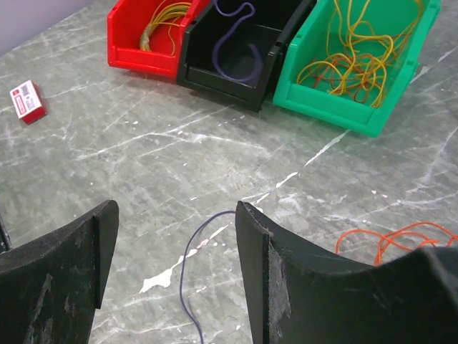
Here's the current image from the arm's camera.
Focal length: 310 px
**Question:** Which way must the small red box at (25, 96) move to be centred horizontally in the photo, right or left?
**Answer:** right

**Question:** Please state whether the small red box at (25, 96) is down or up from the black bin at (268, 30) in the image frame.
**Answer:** down

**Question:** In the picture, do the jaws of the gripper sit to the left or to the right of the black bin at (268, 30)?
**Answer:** left

